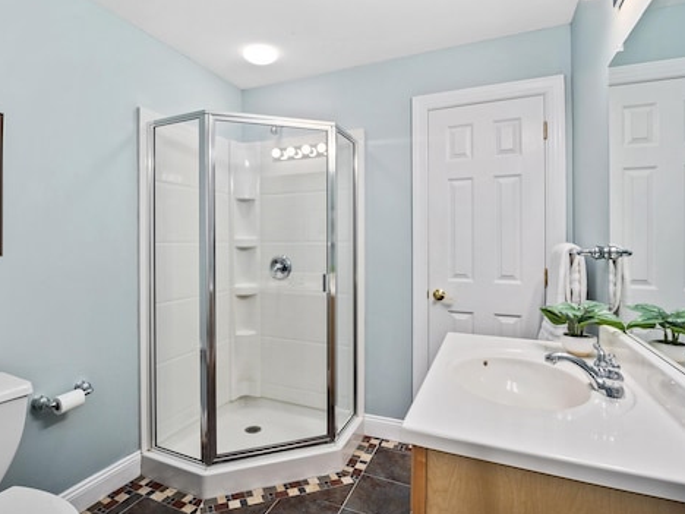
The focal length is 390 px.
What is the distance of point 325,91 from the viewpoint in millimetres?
2552

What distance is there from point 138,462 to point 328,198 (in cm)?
170

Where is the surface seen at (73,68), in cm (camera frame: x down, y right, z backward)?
(-82, -117, -160)

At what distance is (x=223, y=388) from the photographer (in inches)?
90.7

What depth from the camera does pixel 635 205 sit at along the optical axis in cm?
126

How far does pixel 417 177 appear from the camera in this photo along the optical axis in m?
2.34

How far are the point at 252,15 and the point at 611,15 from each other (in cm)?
151

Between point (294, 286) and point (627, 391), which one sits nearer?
point (627, 391)

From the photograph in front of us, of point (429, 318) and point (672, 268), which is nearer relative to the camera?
point (672, 268)

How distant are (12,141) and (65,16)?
0.62m

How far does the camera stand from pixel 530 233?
2.16 metres

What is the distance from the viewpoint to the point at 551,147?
6.93ft

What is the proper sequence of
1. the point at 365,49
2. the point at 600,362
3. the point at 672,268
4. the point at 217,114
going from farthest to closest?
the point at 365,49
the point at 217,114
the point at 600,362
the point at 672,268

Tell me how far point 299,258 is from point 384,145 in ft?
2.82

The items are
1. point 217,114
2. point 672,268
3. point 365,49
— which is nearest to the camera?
point 672,268

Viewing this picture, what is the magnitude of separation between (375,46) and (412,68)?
266 millimetres

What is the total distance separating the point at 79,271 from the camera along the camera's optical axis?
1645 millimetres

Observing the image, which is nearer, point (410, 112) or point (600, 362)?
point (600, 362)

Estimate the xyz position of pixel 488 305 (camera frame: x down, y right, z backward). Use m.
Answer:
(0.26, 0.78, -2.24)

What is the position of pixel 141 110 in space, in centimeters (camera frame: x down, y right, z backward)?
(-75, -103, -191)

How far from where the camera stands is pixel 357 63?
8.01 feet

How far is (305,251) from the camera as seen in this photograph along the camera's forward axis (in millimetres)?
2326

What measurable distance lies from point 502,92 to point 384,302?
1.33m
